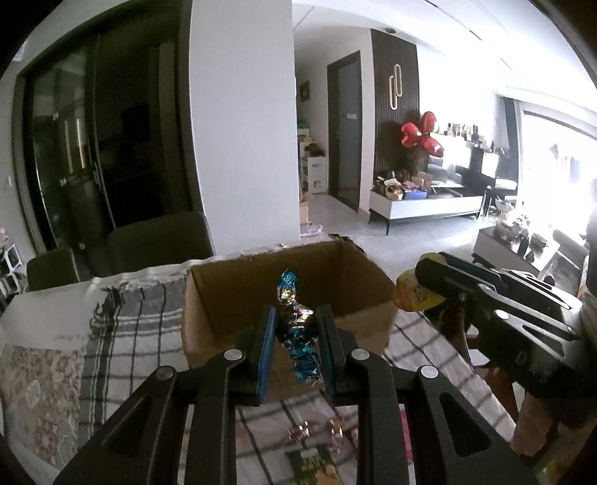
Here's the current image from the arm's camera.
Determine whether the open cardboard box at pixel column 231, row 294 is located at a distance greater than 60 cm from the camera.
No
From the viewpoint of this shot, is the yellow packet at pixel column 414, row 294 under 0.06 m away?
No
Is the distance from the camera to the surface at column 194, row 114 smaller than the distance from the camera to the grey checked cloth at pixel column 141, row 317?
No
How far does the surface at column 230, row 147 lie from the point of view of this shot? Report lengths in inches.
44.8 in
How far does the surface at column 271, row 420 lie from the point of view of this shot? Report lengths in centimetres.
24.1 cm
